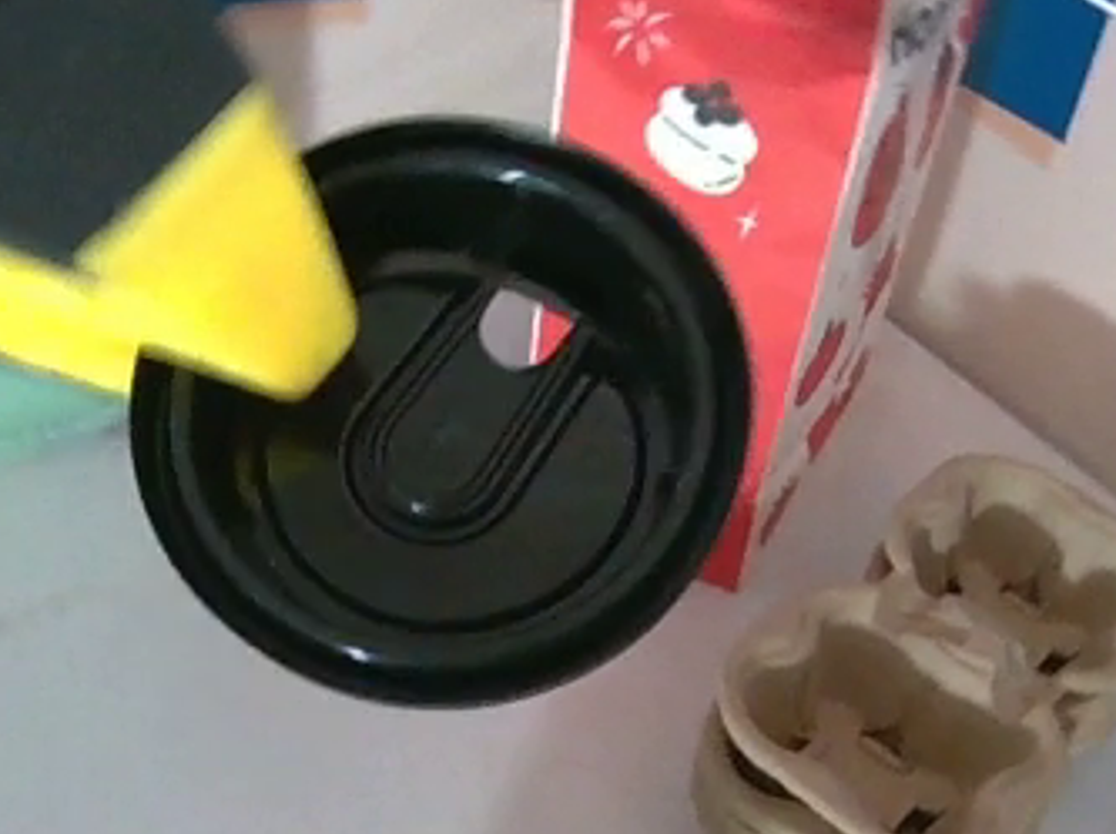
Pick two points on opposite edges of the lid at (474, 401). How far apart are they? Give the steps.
Physical size ≈ 8.7 cm
Edges: (277, 660), (636, 189)
Size in pixels = sqrt((636 - 277)^2 + (660 - 189)^2) = 592 px
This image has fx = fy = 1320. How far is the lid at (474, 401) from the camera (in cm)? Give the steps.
Distance from the camera = focal length * physical size / size in pixels = 1320 * 8.7 / 592 = 19.4 cm
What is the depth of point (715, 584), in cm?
58.3
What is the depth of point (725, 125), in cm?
45.4
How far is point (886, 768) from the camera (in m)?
0.46
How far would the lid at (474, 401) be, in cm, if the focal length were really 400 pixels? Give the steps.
Distance from the camera = focal length * physical size / size in pixels = 400 * 8.7 / 592 = 5.9 cm
